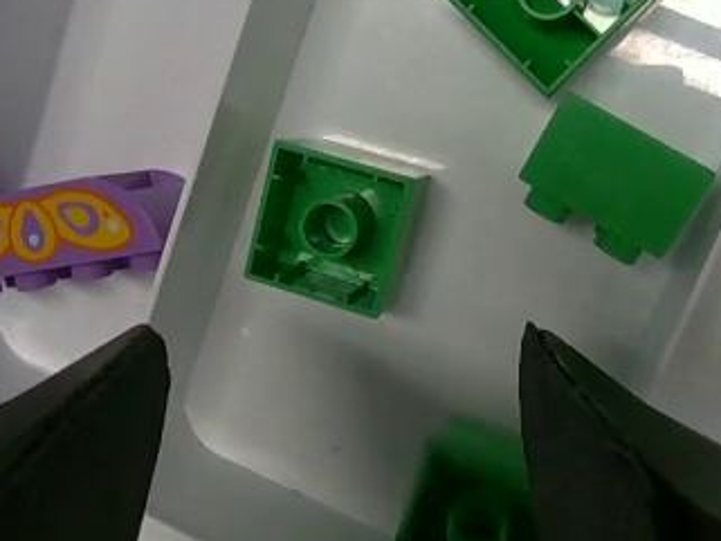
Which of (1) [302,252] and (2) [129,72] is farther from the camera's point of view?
(2) [129,72]

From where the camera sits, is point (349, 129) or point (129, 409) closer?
point (129, 409)

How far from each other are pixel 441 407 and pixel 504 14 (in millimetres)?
94

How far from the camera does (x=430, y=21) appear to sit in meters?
0.201

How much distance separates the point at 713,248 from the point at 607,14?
2.06 inches

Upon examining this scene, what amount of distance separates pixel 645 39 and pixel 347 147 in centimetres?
7.2

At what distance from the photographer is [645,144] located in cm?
16.3

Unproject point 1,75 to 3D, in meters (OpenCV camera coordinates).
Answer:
(-0.087, -0.048, 0.214)

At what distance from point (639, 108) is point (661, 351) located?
54 millimetres

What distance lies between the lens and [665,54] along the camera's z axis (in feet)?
0.619

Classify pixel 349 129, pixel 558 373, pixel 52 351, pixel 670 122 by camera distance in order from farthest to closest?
1. pixel 52 351
2. pixel 349 129
3. pixel 670 122
4. pixel 558 373

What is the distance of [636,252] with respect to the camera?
17.2 centimetres

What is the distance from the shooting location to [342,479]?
227 millimetres

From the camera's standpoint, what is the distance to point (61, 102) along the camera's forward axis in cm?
23.2

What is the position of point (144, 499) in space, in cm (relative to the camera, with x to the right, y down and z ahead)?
(-3.4, 3.6, 13.9)

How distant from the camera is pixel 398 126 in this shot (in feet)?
0.681

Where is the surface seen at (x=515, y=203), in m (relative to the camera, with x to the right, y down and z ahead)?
(0.036, -0.016, 0.203)

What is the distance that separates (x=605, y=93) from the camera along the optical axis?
193mm

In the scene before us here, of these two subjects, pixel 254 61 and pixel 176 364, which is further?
pixel 176 364

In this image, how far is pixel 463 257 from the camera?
209mm

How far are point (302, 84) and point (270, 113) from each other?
0.011m

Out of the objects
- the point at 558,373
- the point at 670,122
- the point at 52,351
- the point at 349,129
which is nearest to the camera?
the point at 558,373

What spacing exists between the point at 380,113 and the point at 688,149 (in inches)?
2.76
